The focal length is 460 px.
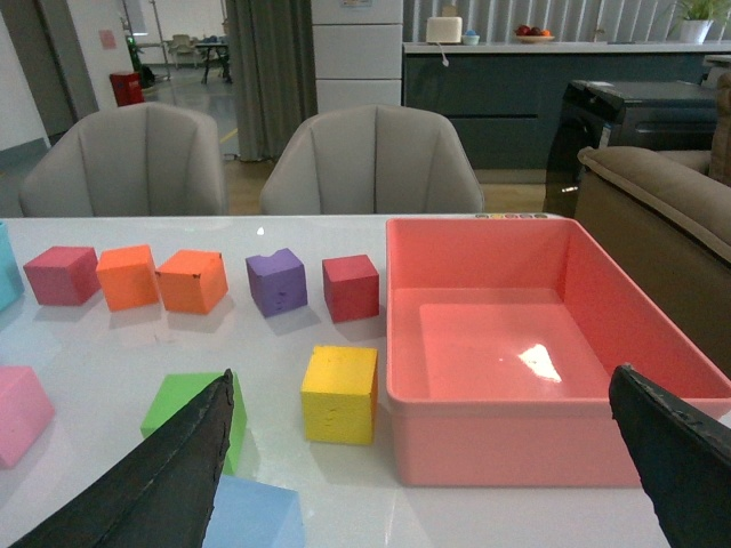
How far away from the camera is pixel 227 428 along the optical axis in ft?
0.32

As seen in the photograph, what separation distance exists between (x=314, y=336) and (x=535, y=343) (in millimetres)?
259

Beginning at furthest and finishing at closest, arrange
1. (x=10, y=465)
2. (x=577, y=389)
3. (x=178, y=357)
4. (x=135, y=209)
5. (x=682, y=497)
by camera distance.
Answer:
(x=135, y=209) → (x=178, y=357) → (x=577, y=389) → (x=10, y=465) → (x=682, y=497)

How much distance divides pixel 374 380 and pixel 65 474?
0.28 m

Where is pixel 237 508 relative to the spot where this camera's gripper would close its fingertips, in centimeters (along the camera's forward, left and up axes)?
(18.3, 8.9, -12.2)

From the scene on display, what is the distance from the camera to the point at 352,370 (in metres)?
0.40

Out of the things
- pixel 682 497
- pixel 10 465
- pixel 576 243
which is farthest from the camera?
pixel 576 243

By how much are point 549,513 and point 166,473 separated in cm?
36.0

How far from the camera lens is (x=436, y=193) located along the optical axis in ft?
3.34

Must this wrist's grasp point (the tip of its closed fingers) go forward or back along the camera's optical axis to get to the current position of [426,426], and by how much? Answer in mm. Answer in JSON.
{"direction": "forward", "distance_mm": 223}

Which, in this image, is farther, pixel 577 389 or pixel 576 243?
pixel 576 243

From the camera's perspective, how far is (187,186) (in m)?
1.06

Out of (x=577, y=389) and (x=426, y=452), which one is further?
(x=577, y=389)

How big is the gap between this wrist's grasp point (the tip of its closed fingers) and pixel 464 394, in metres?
0.38

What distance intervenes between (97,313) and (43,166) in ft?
2.23

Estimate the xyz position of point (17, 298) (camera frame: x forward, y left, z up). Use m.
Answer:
(0.627, 0.486, -0.026)

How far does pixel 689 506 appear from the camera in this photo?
78 millimetres

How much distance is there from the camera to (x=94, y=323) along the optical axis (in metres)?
0.58

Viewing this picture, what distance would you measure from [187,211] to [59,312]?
50.8cm

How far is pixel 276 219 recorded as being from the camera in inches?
34.08

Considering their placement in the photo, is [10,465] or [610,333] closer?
[10,465]

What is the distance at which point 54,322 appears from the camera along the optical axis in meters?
0.58

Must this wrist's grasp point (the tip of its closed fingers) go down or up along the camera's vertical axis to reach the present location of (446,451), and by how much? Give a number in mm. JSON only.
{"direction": "down", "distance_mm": 106}

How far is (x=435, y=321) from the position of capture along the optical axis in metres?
0.57

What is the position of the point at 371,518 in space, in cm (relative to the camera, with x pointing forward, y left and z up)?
(35.0, -0.4, -18.6)

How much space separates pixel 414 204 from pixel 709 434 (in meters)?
1.00

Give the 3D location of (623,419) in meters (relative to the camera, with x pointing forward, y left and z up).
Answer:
(0.095, -0.054, -0.029)
